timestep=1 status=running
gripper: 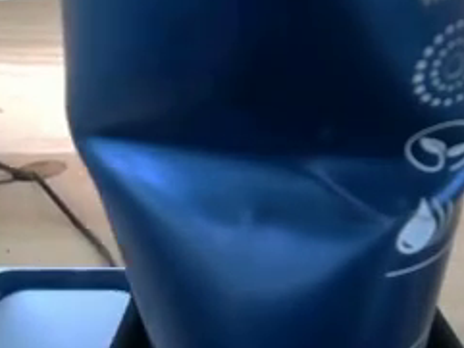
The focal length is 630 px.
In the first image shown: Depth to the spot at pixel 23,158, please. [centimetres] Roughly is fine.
58 cm
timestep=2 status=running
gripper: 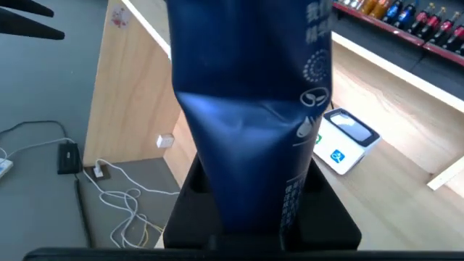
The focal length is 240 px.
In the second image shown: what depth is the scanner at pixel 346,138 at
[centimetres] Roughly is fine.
34 cm
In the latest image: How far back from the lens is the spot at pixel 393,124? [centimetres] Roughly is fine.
64 cm
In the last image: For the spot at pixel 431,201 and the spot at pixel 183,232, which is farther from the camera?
the spot at pixel 431,201
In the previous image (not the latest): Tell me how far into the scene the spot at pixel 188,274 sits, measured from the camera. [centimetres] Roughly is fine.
5 cm
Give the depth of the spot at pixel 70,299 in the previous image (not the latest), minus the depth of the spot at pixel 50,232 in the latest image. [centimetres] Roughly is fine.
-78 cm
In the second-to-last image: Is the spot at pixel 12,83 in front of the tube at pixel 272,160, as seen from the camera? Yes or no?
no
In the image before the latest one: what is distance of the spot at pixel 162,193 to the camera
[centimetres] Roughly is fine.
5 cm
